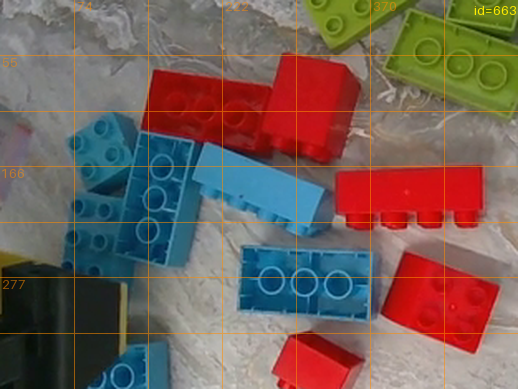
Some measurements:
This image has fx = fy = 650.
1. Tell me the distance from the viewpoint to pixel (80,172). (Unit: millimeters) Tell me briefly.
I'd estimate 349 mm.
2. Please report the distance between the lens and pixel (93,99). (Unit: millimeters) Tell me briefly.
376 mm from the camera.
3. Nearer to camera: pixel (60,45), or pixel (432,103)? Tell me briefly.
It's pixel (432,103).
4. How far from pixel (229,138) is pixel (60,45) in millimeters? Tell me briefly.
About 133 mm apart.
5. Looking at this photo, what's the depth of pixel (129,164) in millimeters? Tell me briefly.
That's 339 mm.
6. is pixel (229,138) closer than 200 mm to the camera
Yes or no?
No
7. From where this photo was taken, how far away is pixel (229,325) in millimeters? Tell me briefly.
Maybe 329 mm.
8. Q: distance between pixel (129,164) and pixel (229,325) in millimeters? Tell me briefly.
roughly 96 mm
